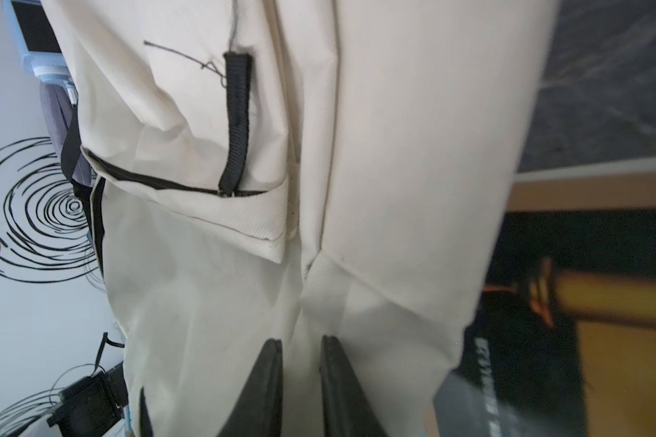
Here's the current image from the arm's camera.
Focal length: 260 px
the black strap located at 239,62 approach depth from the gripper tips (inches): 1.3
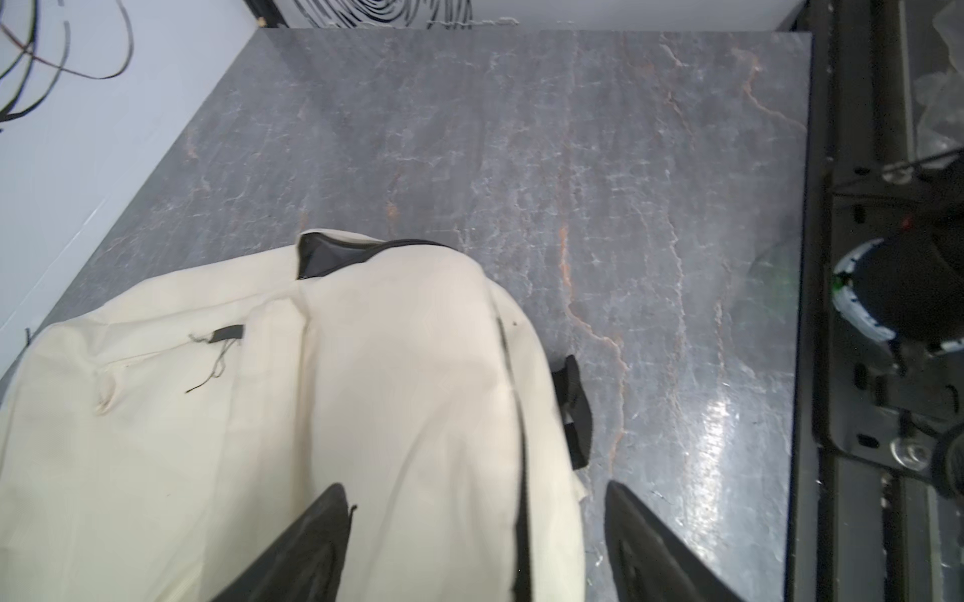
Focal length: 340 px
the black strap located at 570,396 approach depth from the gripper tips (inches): 4.0
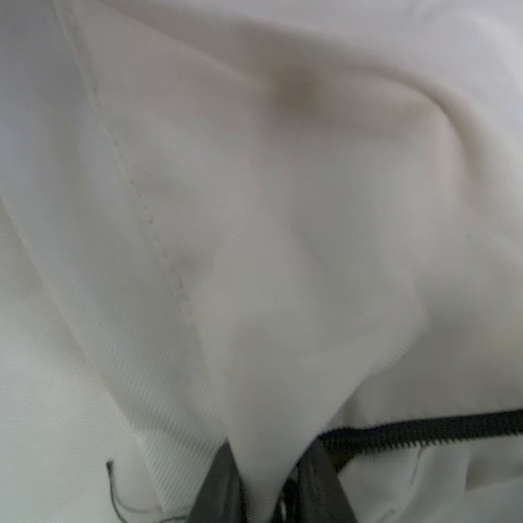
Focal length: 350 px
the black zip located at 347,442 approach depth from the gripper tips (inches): 0.3
